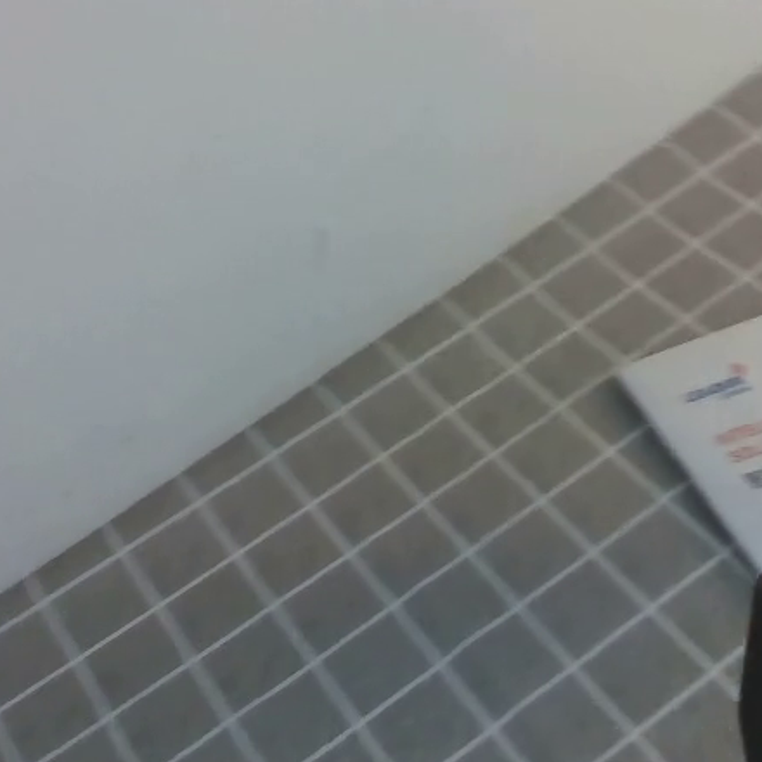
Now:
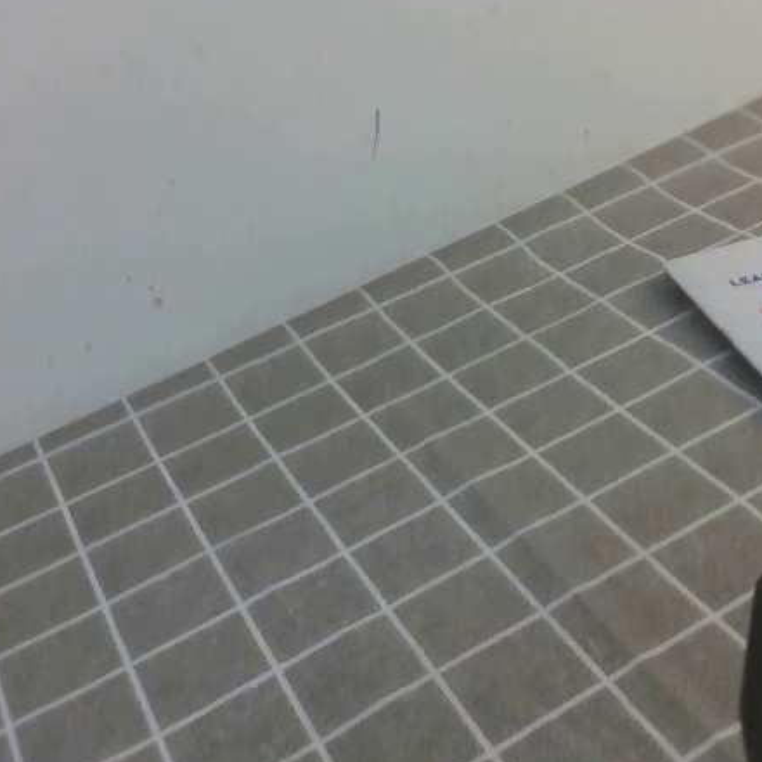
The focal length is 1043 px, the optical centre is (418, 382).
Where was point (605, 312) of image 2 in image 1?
[564, 425]
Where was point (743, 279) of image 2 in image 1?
[695, 393]
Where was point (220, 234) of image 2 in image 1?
[179, 378]
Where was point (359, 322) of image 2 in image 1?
[321, 434]
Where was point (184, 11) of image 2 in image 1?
[128, 206]
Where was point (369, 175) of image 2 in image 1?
[322, 291]
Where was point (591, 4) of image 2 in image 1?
[535, 91]
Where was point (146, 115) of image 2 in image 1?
[98, 302]
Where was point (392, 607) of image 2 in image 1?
out of view
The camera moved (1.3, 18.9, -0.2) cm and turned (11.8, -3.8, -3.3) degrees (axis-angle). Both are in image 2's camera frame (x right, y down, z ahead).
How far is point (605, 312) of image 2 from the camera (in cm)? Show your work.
Match in image 1: (564, 425)
Lens distortion: small
With the camera's turn undone = (564, 425) rotated by (-11.8, 3.8, 3.3) degrees = (632, 658)
Disparity in y = 658 - 312 = 346 px
Pixels from centre = 658 - 382 = 276 px
Depth = (focal length * move down - pixels from centre * move ahead) / disparity = (1043 * 18.9 - 276 * (-0.2)) / 346 = (19712.7 - (-55.2)) / 346 = 19767.9 / 346 = 57.1 cm
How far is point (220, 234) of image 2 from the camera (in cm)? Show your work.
Match in image 1: (179, 378)
Lens distortion: small
With the camera's turn undone = (179, 378) rotated by (-11.8, 3.8, 3.3) degrees = (242, 582)
Disparity in y = 582 - 234 = 348 px
Pixels from centre = 582 - 382 = 200 px
Depth = (focal length * move down - pixels from centre * move ahead) / disparity = (1043 * 18.9 - 200 * (-0.2)) / 348 = (19712.7 - (-40)) / 348 = 19752.7 / 348 = 56.8 cm
